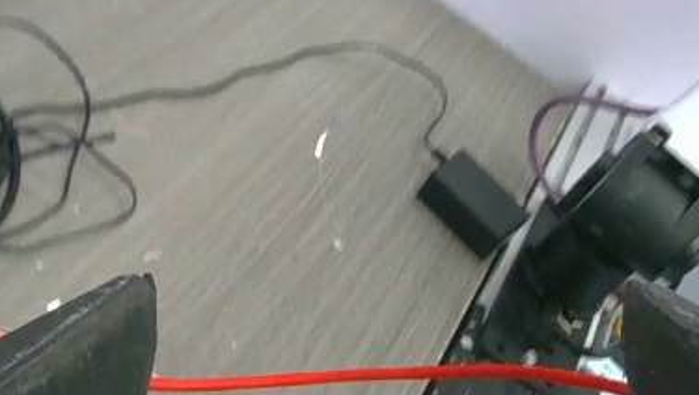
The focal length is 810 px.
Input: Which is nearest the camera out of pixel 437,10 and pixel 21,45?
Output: pixel 21,45
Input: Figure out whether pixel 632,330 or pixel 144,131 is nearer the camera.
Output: pixel 632,330
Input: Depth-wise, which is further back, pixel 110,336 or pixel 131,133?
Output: pixel 131,133
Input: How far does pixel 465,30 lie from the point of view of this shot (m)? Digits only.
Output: 0.780
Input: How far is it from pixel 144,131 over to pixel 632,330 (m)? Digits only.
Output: 0.434
